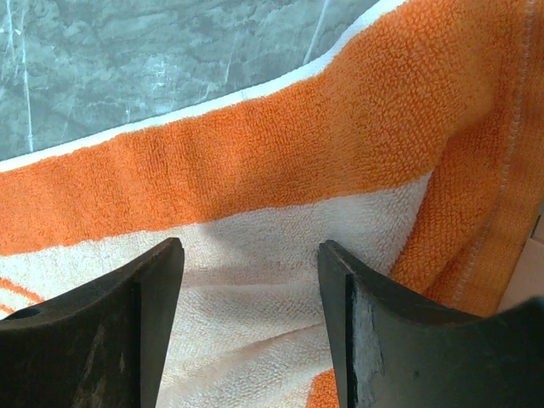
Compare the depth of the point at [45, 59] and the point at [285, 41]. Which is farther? the point at [45, 59]
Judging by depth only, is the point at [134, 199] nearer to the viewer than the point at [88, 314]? no
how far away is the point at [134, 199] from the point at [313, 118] 0.094m
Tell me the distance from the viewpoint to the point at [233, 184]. 0.156m
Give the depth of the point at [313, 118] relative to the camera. 0.142m
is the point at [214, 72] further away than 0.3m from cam no
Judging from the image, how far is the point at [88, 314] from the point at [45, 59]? 0.172m
